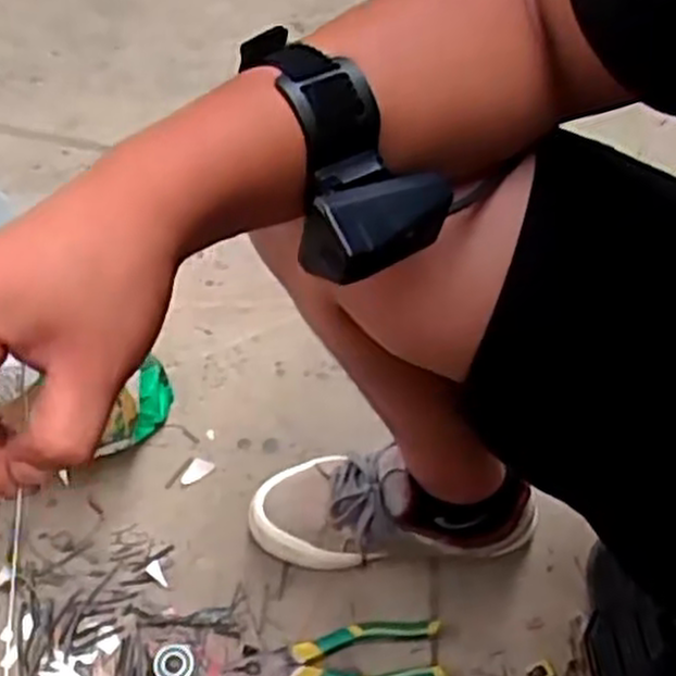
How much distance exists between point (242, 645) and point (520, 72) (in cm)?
58.2

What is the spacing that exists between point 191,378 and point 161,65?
524 millimetres

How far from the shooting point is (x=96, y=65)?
3.865 ft

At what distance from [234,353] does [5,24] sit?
2.123 feet

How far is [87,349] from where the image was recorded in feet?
0.957

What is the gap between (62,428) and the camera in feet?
0.936

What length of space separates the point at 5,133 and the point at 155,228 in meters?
0.894

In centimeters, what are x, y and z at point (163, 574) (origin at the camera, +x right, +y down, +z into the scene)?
(-16.8, 22.7, 80.2)

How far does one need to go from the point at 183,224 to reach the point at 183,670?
1.823 feet

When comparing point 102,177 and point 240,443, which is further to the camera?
point 240,443

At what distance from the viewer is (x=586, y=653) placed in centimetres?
76.3

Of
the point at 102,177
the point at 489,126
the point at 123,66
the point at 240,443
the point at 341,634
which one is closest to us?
the point at 102,177

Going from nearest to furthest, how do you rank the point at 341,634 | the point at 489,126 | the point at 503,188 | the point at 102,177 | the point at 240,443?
the point at 102,177 < the point at 489,126 < the point at 503,188 < the point at 341,634 < the point at 240,443

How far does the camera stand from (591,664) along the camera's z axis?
2.487ft

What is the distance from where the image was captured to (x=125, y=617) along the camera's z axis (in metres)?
0.778

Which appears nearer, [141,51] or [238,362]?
[238,362]

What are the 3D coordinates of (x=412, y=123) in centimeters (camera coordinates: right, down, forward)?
(3.2, -9.2, 37.1)

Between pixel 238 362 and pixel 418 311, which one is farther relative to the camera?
pixel 238 362

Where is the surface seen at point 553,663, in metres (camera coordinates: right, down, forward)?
(0.195, 0.295, 0.760)

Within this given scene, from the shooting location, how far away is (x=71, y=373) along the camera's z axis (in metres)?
0.289

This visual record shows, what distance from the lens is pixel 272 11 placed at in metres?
1.241

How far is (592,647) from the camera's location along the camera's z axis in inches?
30.08

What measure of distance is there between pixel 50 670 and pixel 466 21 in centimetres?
65.5
